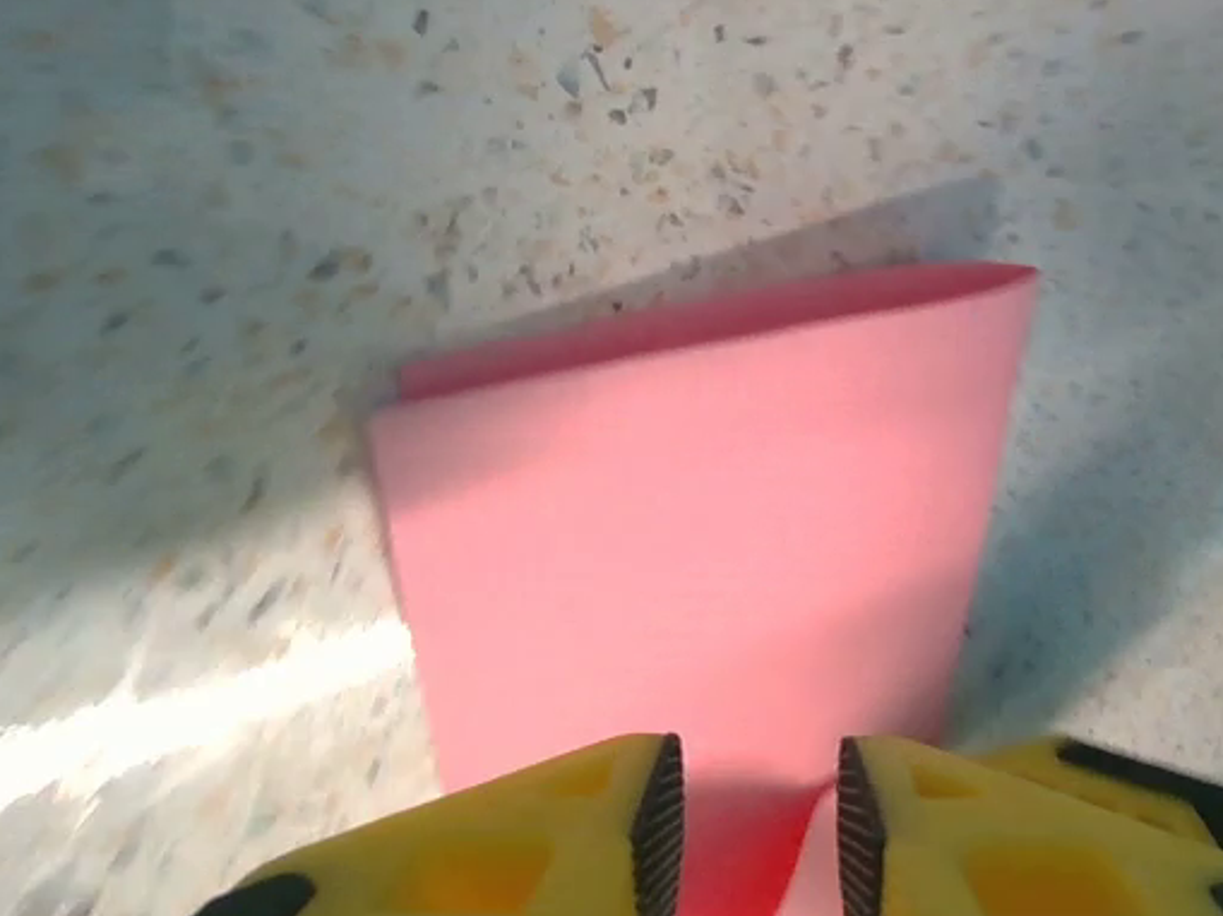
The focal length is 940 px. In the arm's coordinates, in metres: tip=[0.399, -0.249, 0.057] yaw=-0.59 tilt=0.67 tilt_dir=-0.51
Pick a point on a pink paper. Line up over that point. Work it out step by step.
Pink paper: at (690, 520)
Spot straight below the gripper: (554, 583)
Error right in the picture: about 0.021 m
Error up in the picture: about 0.003 m
Picture right, in the arm's axes = (cos(yaw), sin(yaw)) = (cos(-0.59), sin(-0.59)) = (0.831, -0.556)
Picture up, in the arm's axes = (-sin(yaw), cos(yaw)) = (0.556, 0.831)
Move = error right * picture right + error up * picture up = 0.021 * (0.831, -0.556) + 0.003 * (0.556, 0.831) = (0.019, -0.009) m
New position = tip + move = (0.399, -0.249) + (0.019, -0.009) = (0.418, -0.258) m
Length of the move = sqrt(0.019^2 + (-0.009)^2) = 0.021 m
Lined up already (within 0.02 m)? 0.021 >= 0.02, so no
